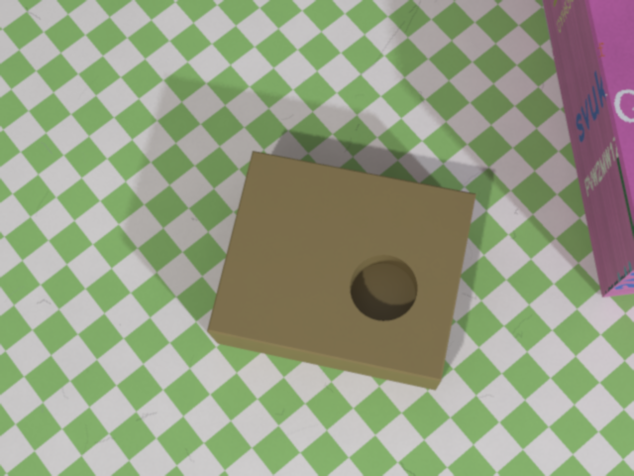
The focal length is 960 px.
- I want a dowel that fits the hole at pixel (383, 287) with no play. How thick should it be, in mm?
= 18
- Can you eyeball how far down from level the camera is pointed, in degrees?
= 74
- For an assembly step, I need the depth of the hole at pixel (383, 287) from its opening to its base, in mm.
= 10
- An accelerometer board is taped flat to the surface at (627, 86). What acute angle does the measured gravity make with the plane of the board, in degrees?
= 90
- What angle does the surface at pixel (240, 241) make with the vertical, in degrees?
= 90
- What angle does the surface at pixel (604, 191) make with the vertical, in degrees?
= 0
